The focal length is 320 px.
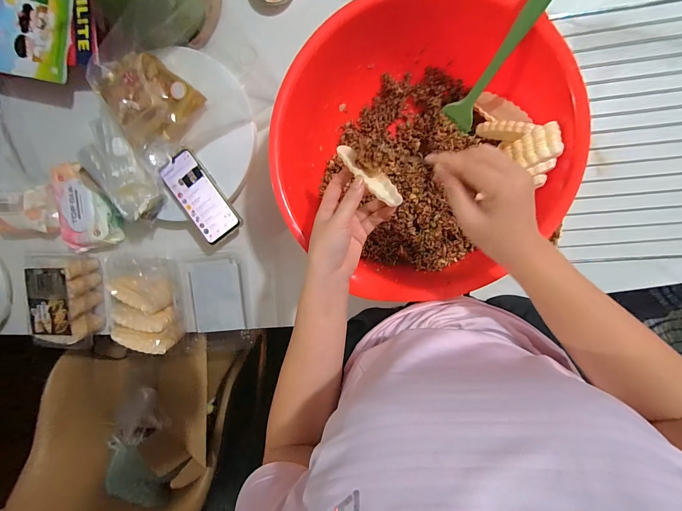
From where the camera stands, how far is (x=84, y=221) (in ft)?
2.06

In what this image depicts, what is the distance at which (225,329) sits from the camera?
2.090ft

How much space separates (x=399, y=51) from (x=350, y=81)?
8.6 centimetres

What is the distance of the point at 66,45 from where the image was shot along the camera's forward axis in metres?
0.57

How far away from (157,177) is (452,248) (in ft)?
1.68

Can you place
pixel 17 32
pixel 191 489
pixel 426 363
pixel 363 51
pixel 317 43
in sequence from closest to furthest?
pixel 426 363
pixel 317 43
pixel 363 51
pixel 17 32
pixel 191 489

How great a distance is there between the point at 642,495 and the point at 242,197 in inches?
24.91

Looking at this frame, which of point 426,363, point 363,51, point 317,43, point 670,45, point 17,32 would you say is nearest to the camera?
point 426,363

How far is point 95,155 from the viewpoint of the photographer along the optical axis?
0.56 meters

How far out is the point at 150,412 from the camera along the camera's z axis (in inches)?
31.99

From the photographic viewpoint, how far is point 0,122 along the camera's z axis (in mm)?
683

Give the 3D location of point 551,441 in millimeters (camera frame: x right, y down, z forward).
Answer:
(125, 110, 192)

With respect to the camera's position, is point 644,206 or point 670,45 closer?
point 670,45

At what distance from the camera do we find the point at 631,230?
63.1 centimetres

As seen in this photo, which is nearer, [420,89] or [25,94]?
[420,89]

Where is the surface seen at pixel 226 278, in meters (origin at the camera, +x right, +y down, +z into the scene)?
(-0.228, 0.047, 0.644)

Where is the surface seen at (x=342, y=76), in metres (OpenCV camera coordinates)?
(0.002, -0.275, 0.497)

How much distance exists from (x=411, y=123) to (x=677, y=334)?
137.4cm

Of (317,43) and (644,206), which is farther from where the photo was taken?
(644,206)

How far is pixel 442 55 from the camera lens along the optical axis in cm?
50.3

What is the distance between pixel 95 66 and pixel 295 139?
0.36 metres

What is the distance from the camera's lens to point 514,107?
1.555 feet

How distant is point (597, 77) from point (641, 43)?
0.227 ft
